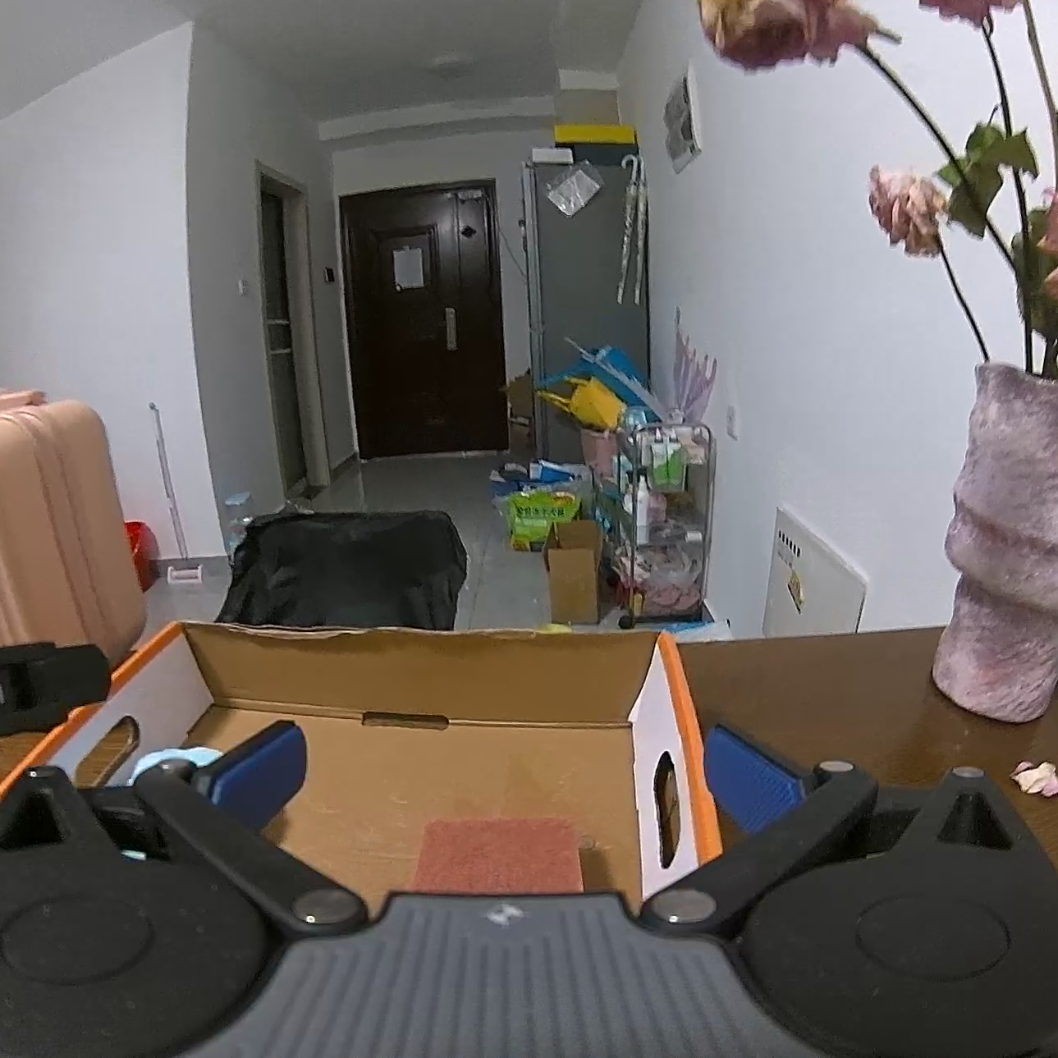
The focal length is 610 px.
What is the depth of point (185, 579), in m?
2.662
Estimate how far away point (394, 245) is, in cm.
398.4
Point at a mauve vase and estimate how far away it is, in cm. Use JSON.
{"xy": [1032, 533], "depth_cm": 26.9}
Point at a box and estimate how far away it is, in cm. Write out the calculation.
Pixel: (571, 551)
Opposite edges: (547, 571), (599, 571)
Size in the image = 599 − 547 = 52 px
Real size ≈ 17.3 cm
Depth = focal length × real size / size in the image = 610 × 17.3 / 52 = 202.9 cm
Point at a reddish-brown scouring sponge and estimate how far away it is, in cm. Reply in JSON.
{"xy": [480, 855], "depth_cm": 24.4}
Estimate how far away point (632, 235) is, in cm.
241.7
